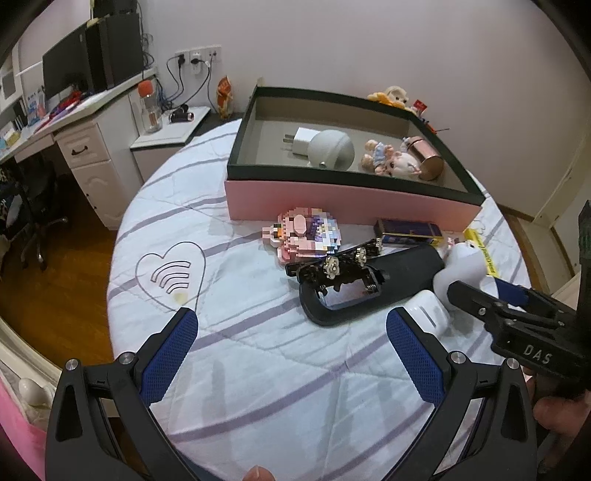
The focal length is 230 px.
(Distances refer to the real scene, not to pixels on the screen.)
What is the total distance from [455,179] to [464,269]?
0.17m

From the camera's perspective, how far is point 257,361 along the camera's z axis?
136 mm

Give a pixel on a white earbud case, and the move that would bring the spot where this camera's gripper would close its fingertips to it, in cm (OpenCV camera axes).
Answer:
(429,315), offset (11.0, 2.2, 1.9)

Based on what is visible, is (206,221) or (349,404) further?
(206,221)

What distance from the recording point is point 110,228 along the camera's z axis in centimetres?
101.2

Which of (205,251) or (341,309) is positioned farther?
(205,251)

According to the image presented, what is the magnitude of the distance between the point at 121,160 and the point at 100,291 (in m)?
0.65

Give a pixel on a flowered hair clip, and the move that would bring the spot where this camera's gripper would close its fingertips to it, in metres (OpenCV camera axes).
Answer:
[340,270], offset (0.037, -0.015, 0.034)

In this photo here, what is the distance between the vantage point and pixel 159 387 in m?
0.06

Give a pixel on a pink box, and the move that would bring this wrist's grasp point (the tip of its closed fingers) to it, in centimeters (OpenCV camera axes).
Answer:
(347, 201), offset (5.1, -7.2, 6.4)

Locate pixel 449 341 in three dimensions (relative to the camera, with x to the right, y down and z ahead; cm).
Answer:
(14.0, 8.6, 14.9)

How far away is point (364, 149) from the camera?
12.05 inches

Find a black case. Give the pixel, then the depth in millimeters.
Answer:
(392, 289), 167 millimeters

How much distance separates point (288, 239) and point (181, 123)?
1.04m

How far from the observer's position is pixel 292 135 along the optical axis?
292 mm

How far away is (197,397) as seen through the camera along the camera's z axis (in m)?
0.12

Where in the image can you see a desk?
[72, 118]

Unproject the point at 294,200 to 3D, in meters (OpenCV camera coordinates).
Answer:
(0.004, -0.037, 0.192)

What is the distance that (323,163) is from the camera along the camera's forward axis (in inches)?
7.32

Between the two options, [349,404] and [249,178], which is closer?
[349,404]

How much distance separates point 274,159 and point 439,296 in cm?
23.3

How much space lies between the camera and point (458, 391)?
0.04 metres
